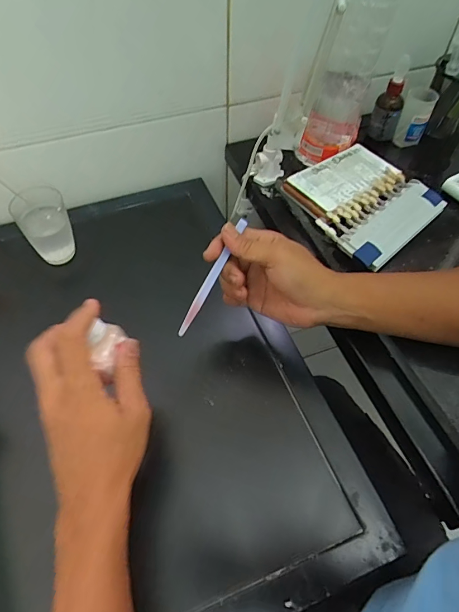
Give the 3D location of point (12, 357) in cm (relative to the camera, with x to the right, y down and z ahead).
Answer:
(-36.5, 8.6, 68.8)

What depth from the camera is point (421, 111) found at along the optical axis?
648mm

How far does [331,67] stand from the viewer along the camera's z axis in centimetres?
57.8

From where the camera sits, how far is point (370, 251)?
0.503m

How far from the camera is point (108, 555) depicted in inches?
11.92

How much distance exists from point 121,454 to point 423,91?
69.0 centimetres

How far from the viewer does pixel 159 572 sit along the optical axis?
1.535 feet

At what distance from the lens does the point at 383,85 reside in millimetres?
737

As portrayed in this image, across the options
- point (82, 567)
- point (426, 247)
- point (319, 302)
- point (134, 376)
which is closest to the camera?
point (82, 567)

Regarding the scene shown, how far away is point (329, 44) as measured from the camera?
0.526 meters

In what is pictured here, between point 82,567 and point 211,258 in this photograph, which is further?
point 211,258

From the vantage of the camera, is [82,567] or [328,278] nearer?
[82,567]

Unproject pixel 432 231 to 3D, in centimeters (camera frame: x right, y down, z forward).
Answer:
(26.8, -9.9, 54.3)

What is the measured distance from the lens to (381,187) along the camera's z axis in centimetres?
56.0

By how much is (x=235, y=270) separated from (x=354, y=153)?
32.2 centimetres

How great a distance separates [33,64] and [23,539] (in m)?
0.854

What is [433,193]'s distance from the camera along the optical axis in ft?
1.853

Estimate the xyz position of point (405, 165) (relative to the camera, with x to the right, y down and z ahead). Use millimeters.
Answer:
(326, -261, 760)

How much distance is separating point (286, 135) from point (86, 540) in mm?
520

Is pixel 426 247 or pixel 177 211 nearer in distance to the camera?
pixel 426 247

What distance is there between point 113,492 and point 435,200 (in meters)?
0.531

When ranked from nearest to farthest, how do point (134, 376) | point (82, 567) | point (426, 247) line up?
point (82, 567) → point (134, 376) → point (426, 247)

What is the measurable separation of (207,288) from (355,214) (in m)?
0.241
